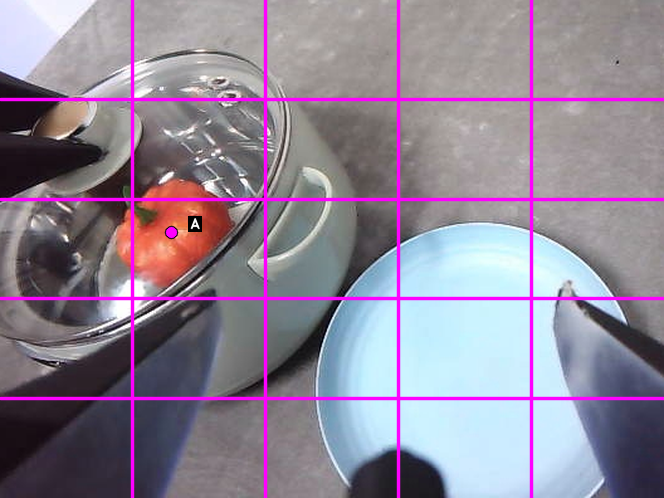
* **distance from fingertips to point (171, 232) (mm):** 290
